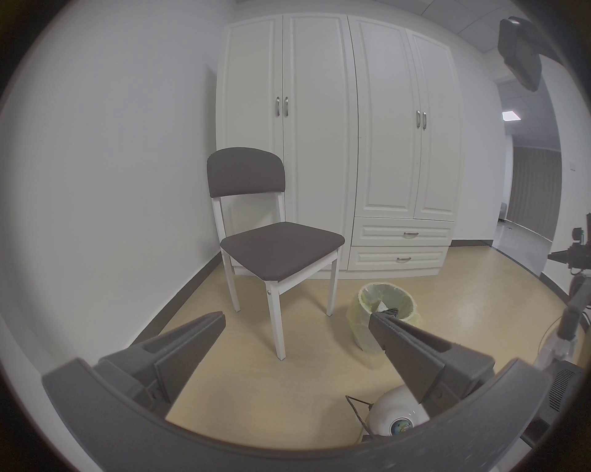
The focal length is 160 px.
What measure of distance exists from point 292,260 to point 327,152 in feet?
2.088

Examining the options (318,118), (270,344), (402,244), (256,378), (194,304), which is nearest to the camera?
(256,378)

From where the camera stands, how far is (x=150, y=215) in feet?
1.974

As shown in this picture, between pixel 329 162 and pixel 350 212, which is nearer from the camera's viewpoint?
pixel 329 162

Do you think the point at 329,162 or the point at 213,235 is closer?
the point at 329,162

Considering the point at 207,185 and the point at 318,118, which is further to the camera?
the point at 207,185

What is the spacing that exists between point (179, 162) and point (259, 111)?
1.800 ft

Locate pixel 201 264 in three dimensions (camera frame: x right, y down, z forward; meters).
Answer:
(-0.664, 0.197, 1.025)

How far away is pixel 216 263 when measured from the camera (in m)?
1.216

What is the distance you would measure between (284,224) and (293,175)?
0.906 ft

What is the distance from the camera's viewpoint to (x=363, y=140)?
734 mm

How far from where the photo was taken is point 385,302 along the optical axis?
24.08 inches

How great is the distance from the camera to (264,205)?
904 mm

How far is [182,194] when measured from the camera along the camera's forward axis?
2.729 ft

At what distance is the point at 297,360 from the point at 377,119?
4.003 feet

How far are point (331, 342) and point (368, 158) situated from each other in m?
0.937

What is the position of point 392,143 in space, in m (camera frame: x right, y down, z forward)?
(0.539, -0.512, 0.719)

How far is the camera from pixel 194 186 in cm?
92.7

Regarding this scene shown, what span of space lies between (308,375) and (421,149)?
1.259 meters

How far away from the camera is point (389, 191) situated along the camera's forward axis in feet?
2.688

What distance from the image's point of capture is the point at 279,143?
0.776 m

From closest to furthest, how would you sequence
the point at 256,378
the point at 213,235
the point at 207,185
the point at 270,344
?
the point at 256,378
the point at 270,344
the point at 207,185
the point at 213,235

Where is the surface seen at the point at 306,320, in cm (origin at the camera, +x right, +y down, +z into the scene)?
(5.6, 42.0, 74.4)
